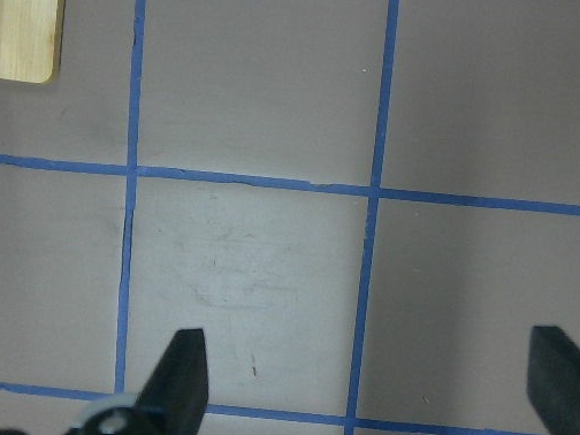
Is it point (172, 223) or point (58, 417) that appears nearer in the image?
point (172, 223)

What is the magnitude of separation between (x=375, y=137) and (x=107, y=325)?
328 mm

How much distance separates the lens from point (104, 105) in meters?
0.532

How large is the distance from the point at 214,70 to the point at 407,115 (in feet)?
0.622

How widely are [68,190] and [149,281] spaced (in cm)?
11.9

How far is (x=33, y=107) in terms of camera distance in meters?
0.538

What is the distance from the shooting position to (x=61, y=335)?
567mm

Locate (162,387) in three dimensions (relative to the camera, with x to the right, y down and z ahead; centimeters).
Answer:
(-2.7, 3.6, 11.6)

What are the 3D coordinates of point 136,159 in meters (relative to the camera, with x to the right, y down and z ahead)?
(-0.149, -0.057, 0.536)

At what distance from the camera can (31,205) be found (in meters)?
0.551

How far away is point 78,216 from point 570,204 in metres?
0.482

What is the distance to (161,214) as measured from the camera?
54.1 cm

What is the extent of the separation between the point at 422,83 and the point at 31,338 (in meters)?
0.468

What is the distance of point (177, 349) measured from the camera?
0.133 meters

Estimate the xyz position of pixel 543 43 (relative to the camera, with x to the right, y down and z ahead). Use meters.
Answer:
(0.238, -0.164, 0.487)

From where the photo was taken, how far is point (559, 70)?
19.26 inches

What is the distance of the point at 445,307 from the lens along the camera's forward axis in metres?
0.528

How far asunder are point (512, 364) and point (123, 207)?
418 mm

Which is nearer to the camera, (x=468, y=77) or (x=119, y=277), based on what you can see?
(x=468, y=77)

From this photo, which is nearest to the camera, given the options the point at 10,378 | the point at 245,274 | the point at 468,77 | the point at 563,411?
the point at 563,411

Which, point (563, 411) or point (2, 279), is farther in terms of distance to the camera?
point (2, 279)

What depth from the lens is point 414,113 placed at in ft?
1.661

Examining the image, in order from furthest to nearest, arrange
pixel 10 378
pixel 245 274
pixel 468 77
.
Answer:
pixel 10 378
pixel 245 274
pixel 468 77
